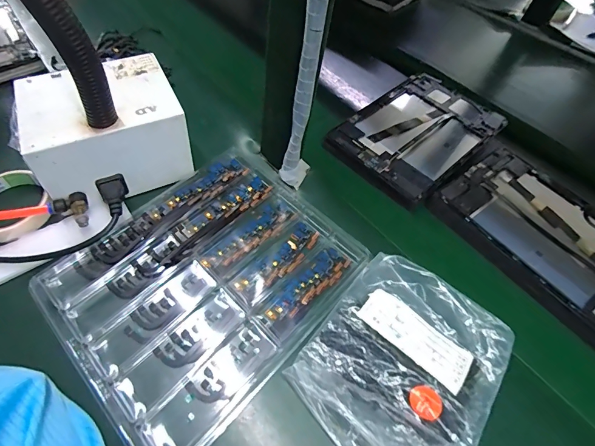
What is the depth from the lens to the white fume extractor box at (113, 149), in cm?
41.2
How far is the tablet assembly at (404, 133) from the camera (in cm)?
50.7
